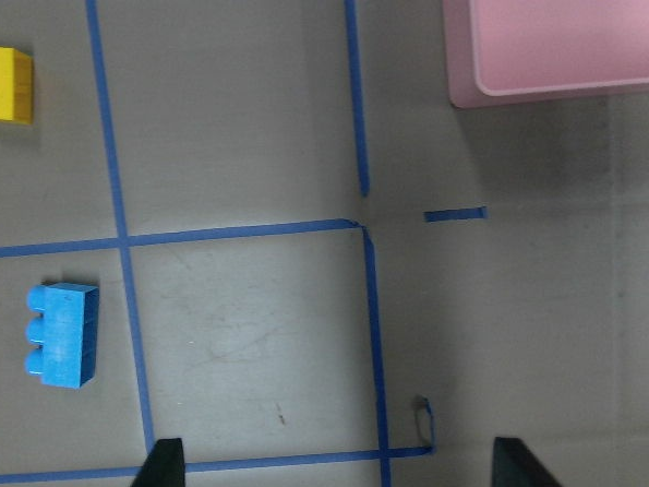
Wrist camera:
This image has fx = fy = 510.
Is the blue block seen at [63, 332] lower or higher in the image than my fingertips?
higher
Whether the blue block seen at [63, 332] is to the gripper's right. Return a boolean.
false
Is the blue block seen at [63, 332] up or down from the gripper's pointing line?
down
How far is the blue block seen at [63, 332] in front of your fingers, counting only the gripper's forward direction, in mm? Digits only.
312
